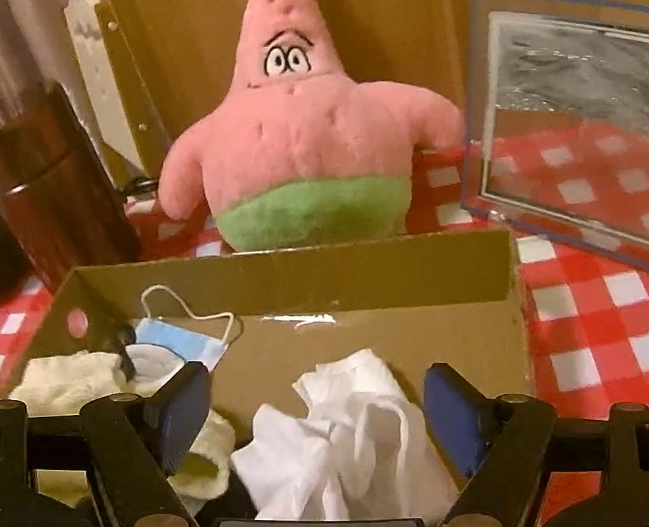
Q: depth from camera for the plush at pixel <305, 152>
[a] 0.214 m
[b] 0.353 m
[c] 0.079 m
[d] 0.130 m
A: [b]
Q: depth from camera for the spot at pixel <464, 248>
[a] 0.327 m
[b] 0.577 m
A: [a]
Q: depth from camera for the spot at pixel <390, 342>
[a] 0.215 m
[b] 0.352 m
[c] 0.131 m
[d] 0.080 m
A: [b]
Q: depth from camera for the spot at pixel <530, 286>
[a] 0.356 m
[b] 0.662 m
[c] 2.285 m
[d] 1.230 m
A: [a]
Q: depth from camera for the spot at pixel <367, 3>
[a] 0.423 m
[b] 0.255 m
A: [a]
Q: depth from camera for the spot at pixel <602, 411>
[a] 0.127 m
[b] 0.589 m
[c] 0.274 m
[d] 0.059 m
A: [c]
